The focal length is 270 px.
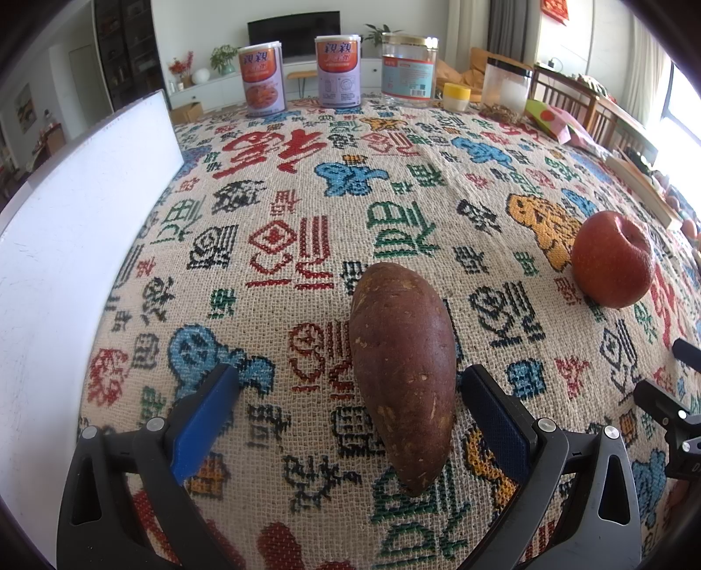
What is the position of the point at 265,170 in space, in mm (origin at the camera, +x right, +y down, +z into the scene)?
(-72, -107, 217)

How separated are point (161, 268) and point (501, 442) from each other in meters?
0.206

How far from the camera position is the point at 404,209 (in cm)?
17.8

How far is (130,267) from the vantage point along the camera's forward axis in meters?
0.155

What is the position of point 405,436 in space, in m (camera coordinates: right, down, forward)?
(0.018, 0.045, 0.074)

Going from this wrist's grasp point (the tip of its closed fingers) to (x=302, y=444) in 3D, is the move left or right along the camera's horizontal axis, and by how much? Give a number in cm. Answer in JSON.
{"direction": "left", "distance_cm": 1.8}

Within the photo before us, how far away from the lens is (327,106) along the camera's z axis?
32.7 centimetres

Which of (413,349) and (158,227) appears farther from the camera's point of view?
(158,227)

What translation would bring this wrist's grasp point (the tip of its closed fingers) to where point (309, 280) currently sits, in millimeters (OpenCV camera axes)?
(-20, -40, 12)

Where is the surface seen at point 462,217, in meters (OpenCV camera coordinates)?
(0.081, -0.051, 0.174)

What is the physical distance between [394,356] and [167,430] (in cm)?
7.5

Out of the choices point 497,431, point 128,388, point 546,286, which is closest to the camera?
point 497,431

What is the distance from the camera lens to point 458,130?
0.934 ft

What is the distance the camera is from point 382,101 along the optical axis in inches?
14.05

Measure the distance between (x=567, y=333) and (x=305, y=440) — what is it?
5.89 inches

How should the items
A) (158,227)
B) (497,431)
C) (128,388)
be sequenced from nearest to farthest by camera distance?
(497,431) < (128,388) < (158,227)

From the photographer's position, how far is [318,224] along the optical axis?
17.0 centimetres

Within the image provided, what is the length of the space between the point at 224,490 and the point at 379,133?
1.073ft

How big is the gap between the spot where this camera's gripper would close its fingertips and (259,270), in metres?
0.069

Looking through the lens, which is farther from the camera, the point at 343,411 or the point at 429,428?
the point at 343,411

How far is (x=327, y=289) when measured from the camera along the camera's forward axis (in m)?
0.139

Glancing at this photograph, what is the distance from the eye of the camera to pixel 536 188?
208 millimetres

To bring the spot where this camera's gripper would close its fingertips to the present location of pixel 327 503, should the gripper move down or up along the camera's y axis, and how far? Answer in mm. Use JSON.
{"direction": "down", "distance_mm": 46}

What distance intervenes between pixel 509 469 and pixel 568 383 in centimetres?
7.5

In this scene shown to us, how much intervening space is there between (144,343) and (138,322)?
18 mm

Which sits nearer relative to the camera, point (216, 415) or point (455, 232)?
point (216, 415)

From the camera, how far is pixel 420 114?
0.321m
